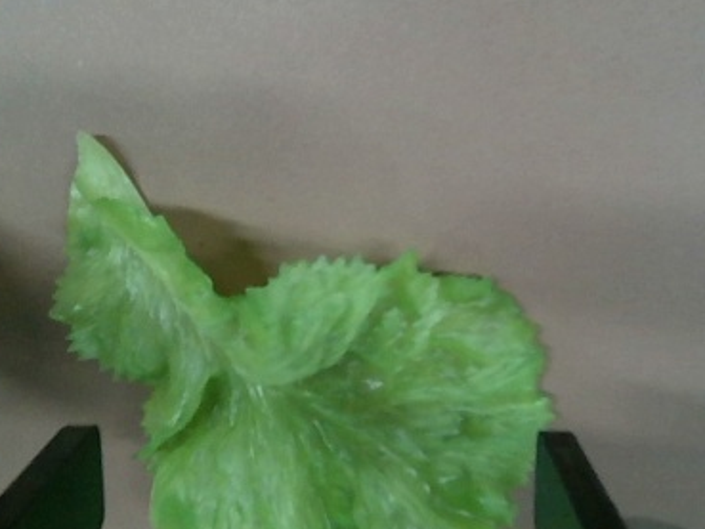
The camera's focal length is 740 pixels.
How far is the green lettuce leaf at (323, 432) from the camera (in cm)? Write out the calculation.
Physical size ≈ 14.1 cm
Opposite edges: (70, 340), (513, 501)
Size in pixels = sqrt((513 - 70)^2 + (501 - 340)^2) = 471 px
Depth = focal length * physical size / size in pixels = 740 * 14.1 / 471 = 22.2 cm
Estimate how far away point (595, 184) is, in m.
0.205
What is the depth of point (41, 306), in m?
0.235
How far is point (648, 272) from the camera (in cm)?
20.6
